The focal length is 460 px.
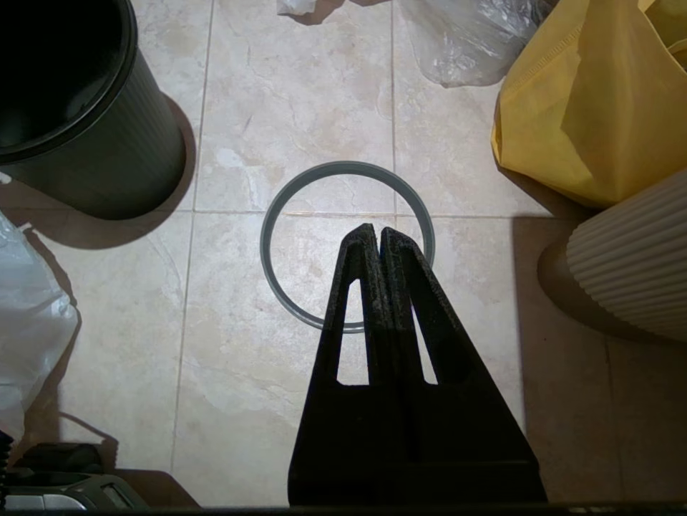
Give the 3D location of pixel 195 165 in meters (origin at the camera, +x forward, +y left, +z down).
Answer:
(0.697, 0.225, -0.140)

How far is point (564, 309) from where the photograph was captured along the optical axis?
65.7 cm

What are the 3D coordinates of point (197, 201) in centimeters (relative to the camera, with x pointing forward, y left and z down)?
(68.6, 21.8, -8.5)

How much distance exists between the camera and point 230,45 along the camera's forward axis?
73.7 cm

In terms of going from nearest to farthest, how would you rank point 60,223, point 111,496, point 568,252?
point 111,496, point 568,252, point 60,223

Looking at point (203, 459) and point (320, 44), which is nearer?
point (203, 459)

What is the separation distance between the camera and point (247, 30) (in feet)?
2.440

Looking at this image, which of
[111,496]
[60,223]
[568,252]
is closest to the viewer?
[111,496]

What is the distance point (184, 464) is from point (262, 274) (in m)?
0.273

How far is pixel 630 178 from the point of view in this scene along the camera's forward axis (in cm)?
53.1

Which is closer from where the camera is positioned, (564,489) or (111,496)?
(111,496)

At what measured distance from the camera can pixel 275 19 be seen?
2.456 feet

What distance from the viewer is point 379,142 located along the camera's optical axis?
2.328 feet

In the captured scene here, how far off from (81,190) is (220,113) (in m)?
0.259

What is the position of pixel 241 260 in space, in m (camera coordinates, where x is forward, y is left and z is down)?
(0.669, 0.149, 0.003)

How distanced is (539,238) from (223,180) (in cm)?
48.2

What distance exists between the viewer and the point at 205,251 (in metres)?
0.670

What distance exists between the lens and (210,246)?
0.672 meters

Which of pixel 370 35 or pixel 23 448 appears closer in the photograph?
pixel 23 448

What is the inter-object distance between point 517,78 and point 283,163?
1.174 feet

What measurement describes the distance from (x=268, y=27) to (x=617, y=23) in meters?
0.508

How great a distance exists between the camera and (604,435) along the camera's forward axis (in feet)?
2.068

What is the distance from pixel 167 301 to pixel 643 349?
690mm
